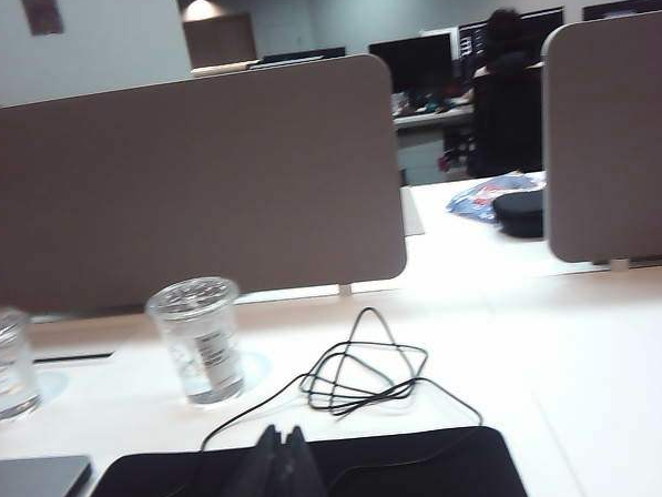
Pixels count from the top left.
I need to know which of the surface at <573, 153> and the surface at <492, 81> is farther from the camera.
The surface at <492, 81> is farther.
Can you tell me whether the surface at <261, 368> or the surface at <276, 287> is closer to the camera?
the surface at <261, 368>
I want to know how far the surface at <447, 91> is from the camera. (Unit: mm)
The depth is 3976 millimeters.
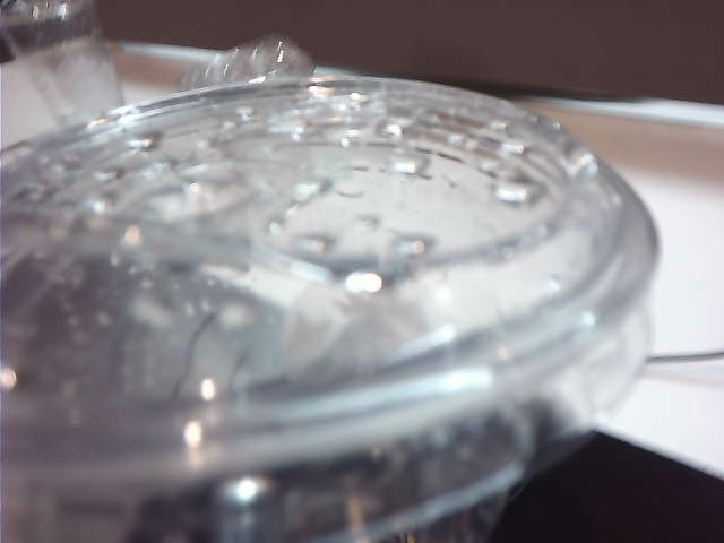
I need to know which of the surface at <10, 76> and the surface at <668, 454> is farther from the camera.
The surface at <10, 76> is farther.
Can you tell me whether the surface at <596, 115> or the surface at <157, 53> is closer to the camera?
the surface at <596, 115>
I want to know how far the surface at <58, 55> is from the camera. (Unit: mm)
The depth is 467 millimeters.
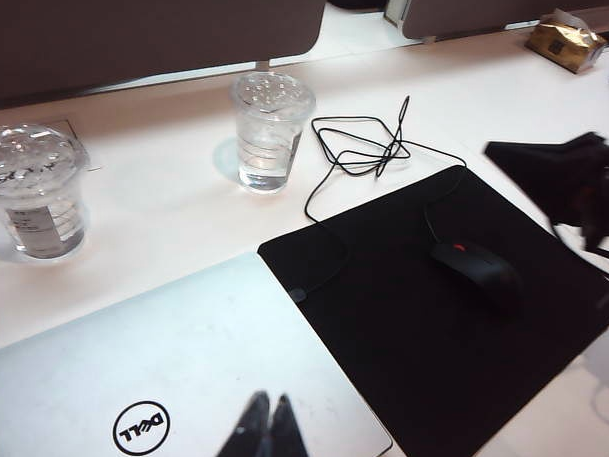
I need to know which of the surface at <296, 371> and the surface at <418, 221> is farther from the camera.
The surface at <418, 221> is farther.
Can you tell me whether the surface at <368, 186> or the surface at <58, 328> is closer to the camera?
the surface at <58, 328>
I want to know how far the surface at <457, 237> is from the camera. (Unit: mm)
The depth is 566 millimeters.
